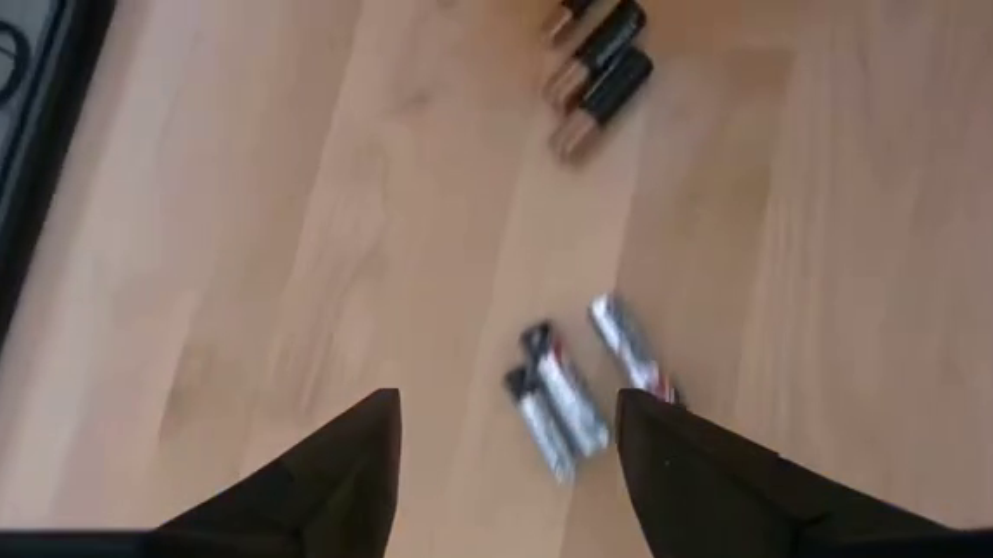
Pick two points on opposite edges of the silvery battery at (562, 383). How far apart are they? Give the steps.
Physical size ≈ 4.9 cm
Endpoints: (534, 328), (598, 451)
Apparent size = √((598 - 534)² + (451 - 328)²) = 139 px
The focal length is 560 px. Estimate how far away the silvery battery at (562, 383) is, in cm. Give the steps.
Depth = focal length · physical size / apparent size = 560 · 4.9 / 139 = 19.7 cm
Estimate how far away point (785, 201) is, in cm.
19.8
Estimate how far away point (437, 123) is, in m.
0.24
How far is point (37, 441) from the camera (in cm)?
27.0
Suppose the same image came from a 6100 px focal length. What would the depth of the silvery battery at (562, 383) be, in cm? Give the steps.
Depth = focal length · physical size / apparent size = 6100 · 4.9 / 139 = 215.0 cm
